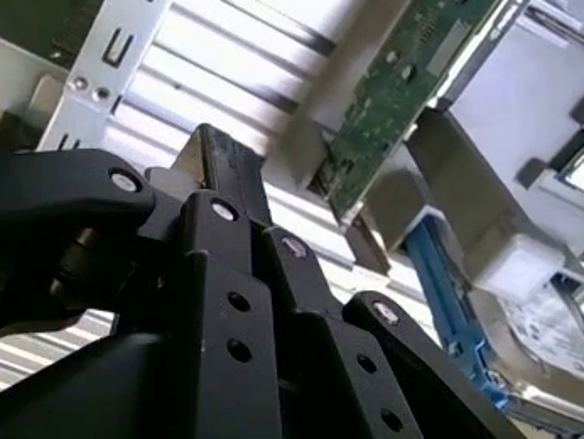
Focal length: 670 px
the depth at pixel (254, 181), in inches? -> approximately 5.6 inches
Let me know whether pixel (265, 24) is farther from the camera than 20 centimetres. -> yes
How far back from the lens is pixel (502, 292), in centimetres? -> approximately 28.9 centimetres
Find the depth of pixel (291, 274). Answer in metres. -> approximately 0.114 metres
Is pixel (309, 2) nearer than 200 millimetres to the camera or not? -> no
